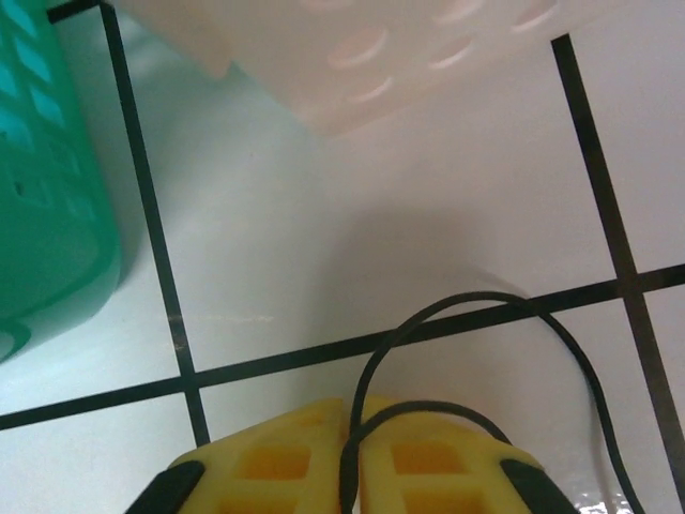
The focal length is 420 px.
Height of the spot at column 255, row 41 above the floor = 5.1 cm
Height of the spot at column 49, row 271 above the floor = 2.8 cm
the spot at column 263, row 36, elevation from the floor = 5.2 cm
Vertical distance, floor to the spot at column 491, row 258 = 0.0 cm
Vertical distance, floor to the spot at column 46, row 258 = 2.9 cm
